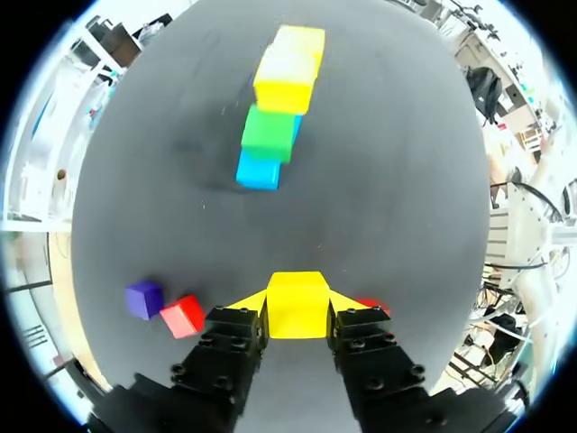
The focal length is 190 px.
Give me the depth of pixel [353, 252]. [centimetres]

16.6

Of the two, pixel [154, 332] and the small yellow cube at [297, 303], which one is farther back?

pixel [154, 332]

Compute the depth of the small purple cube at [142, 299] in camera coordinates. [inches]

4.9

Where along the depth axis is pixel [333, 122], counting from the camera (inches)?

6.7

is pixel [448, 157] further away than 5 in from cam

Yes.

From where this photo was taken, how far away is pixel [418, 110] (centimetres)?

17.8

